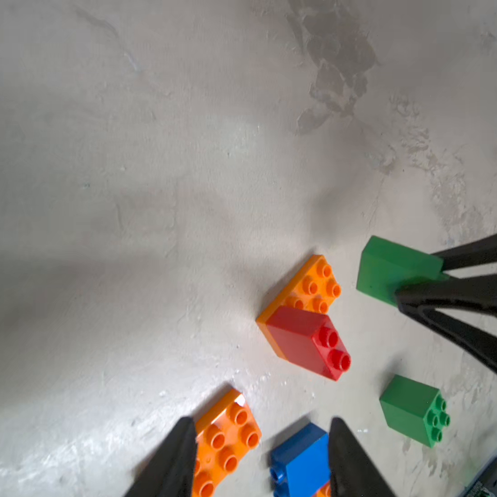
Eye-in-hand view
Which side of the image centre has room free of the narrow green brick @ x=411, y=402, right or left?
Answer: Left
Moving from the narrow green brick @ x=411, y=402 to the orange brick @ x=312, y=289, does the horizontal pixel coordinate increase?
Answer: No
